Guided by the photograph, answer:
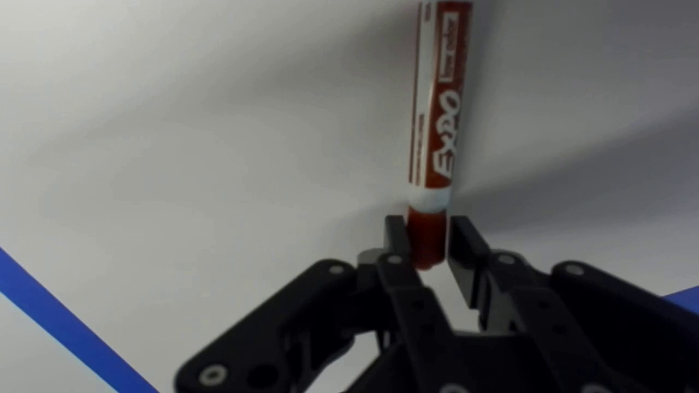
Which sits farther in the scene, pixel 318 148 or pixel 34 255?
pixel 34 255

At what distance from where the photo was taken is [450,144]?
0.497 feet

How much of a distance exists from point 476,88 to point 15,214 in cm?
21.9

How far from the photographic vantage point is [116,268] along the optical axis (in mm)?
207

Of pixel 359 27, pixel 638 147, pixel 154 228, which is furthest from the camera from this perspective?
pixel 154 228

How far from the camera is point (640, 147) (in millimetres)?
170

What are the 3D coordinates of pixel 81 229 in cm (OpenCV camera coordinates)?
(-13.2, 1.5, 19.5)

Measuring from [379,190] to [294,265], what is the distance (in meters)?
0.060

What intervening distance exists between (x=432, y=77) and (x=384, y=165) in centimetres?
4.8

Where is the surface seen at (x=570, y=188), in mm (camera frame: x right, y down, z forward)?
(98, -4, 180)

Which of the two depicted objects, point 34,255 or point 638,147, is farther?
point 34,255

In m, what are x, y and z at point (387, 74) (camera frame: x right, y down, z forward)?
(0.014, -0.049, 0.157)

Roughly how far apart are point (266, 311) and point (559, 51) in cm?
14.1

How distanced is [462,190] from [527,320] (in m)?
0.096

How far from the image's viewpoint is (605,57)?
0.502 feet

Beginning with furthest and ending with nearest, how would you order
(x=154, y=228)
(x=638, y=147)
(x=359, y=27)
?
(x=154, y=228), (x=638, y=147), (x=359, y=27)

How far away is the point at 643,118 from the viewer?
164mm

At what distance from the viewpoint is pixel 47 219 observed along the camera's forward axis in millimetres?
192

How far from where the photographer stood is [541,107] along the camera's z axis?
16.3 centimetres

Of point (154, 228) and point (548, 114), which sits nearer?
point (548, 114)

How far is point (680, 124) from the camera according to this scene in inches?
6.50

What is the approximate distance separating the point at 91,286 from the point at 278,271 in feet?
0.332

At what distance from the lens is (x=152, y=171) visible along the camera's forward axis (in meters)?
0.179
